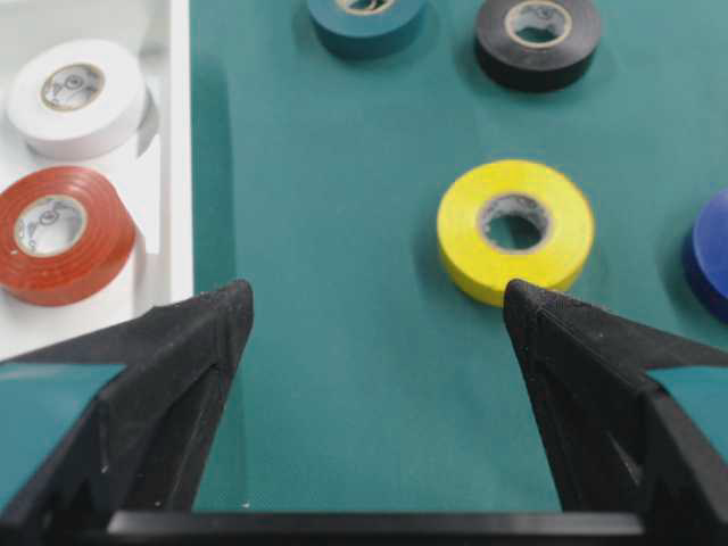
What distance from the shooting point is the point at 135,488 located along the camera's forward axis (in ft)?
0.414

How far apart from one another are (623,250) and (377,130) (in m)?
0.147

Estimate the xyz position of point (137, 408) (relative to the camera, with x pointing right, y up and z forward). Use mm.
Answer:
(-32, -21, 106)

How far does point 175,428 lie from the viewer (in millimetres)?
135

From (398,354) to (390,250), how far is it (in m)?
0.056

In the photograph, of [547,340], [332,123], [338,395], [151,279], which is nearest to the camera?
[547,340]

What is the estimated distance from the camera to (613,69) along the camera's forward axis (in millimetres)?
413

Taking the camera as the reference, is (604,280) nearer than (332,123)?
Yes

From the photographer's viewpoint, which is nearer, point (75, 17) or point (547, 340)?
point (547, 340)

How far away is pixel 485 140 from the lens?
0.397m

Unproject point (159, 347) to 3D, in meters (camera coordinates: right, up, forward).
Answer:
(-0.031, -0.013, 0.116)

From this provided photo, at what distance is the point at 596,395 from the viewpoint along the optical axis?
10.9 cm

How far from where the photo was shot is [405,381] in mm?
335

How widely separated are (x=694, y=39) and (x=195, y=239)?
30.8cm

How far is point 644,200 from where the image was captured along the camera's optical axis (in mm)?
371

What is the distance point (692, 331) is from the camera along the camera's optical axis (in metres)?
0.336

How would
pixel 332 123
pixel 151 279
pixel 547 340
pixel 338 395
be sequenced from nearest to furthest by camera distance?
pixel 547 340 → pixel 338 395 → pixel 151 279 → pixel 332 123

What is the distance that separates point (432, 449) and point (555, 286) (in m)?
0.094

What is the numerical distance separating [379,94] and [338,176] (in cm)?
6.1

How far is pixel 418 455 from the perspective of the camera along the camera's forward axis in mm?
319

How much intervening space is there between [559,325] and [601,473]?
2.7 centimetres

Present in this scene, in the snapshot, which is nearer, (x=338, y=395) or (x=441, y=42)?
(x=338, y=395)

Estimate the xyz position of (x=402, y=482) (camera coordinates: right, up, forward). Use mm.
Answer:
(21, -93, 314)
